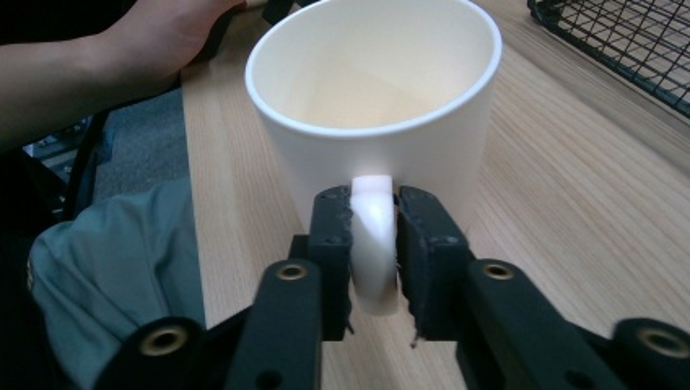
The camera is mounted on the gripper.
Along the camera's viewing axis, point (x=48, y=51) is 251 millimeters out.
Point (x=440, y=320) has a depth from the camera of 74 millimeters.
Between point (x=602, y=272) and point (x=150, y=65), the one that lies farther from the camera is point (x=150, y=65).
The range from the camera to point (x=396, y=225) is 85 millimeters.
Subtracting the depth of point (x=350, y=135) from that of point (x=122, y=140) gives 1265 millimeters.
